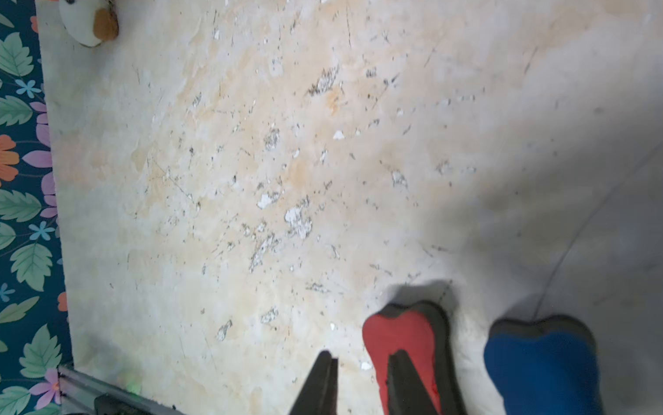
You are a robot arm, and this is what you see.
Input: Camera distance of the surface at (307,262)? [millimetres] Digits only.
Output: 188
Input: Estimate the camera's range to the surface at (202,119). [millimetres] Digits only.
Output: 249
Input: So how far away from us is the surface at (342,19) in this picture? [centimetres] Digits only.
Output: 16.0
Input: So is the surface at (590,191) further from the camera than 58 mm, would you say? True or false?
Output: true
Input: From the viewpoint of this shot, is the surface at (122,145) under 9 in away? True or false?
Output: false
